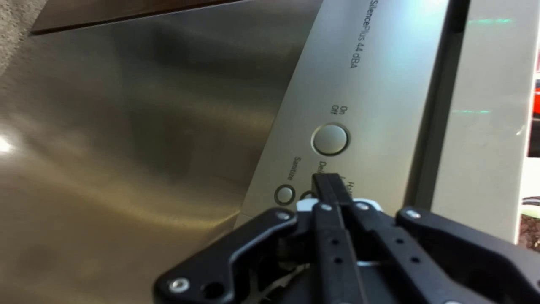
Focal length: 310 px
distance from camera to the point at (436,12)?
Roughly 8.0 inches.

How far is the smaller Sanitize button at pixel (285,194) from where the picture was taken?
It's roughly 7.1 inches from the lens.

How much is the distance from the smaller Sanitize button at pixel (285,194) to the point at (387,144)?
It's about 2.6 inches.

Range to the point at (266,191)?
Estimated at 7.3 inches.

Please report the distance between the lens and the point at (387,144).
Its depth is about 6.9 inches.

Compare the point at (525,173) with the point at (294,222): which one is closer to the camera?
The point at (294,222), it seems.

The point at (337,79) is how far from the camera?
Estimated at 8.0 inches.

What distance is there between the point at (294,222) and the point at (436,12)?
Straight line: 6.9 inches.

